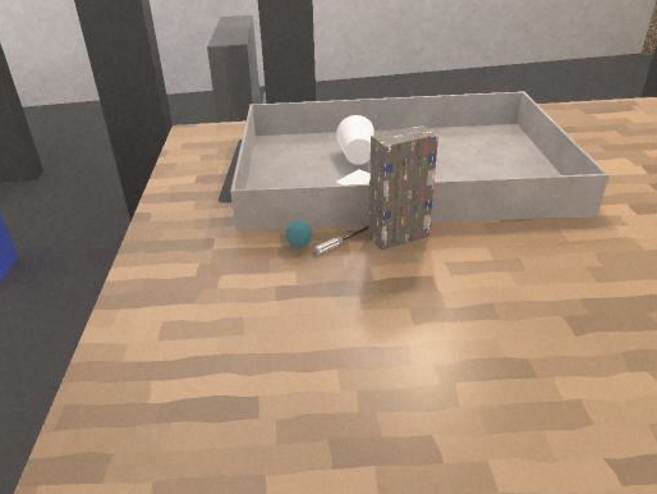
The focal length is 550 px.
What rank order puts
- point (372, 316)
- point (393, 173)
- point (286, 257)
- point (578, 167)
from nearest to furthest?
point (372, 316) < point (393, 173) < point (286, 257) < point (578, 167)

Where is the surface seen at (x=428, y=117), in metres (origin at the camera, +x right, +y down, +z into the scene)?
(0.223, -0.289, 1.240)

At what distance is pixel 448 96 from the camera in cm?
121.5

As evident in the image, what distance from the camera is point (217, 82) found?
7.782 ft

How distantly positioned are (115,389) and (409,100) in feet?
2.85

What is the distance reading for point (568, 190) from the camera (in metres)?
0.91

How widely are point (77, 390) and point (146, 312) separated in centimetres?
14.5

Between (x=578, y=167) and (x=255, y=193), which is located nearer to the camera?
(x=255, y=193)

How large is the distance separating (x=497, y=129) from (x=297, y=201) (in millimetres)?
573

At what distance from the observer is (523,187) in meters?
0.90

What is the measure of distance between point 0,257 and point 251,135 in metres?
1.80

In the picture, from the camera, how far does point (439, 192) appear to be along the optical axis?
897mm

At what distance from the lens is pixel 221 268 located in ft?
2.74

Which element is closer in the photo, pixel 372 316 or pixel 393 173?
pixel 372 316

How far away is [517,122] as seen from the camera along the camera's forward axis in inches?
49.46

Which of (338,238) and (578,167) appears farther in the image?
(578,167)

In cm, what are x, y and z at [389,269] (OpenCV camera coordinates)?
(9.0, 3.3, 82.4)

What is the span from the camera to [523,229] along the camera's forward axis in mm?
905

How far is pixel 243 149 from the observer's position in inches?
40.26

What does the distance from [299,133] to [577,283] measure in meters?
0.69

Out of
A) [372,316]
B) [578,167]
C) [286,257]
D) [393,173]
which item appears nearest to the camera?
[372,316]

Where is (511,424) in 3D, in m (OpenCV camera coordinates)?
(0.193, 0.187, 0.596)

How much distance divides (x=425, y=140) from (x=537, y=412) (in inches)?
15.19
